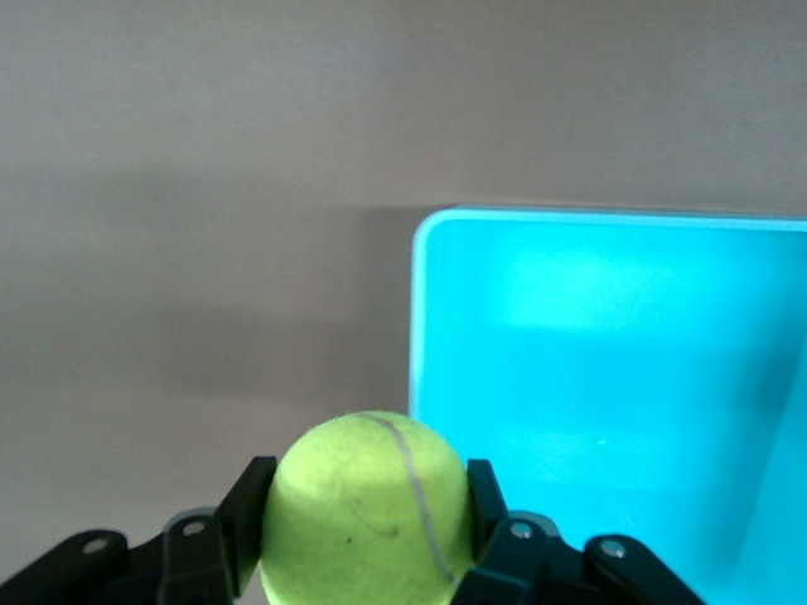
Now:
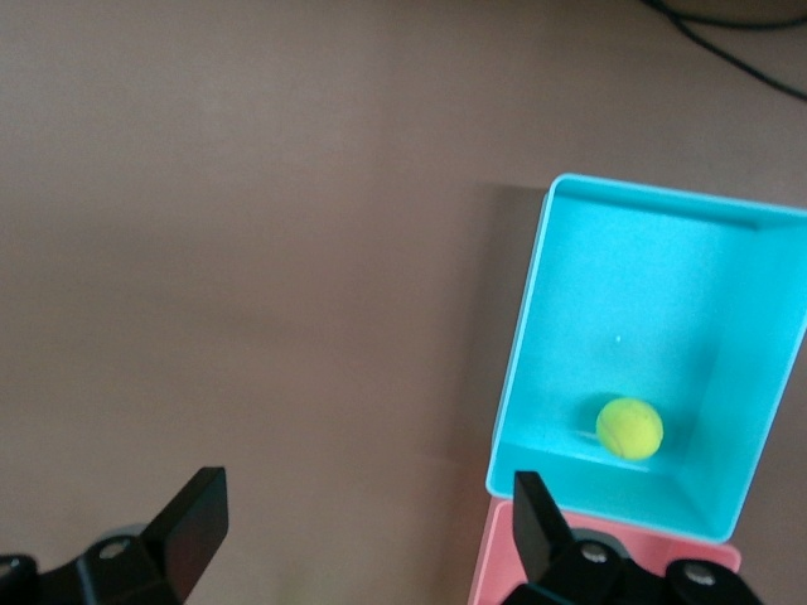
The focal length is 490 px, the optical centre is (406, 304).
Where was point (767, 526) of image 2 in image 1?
out of view
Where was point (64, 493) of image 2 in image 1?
out of view
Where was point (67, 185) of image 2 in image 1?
out of view
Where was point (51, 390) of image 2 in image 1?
out of view
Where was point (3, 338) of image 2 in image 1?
out of view
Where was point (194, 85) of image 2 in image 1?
out of view
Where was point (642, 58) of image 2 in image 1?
out of view
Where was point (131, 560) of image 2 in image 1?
on the gripper
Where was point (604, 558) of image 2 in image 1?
on the gripper
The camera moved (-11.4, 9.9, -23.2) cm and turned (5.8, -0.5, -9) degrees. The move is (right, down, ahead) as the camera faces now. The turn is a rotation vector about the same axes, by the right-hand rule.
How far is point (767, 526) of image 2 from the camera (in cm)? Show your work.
Same point in image 1: out of view, so can't triangulate
Depth by eye: about 55.8 cm
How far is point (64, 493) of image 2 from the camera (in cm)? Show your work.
Same point in image 1: out of view, so can't triangulate
Depth by eye: about 68.4 cm
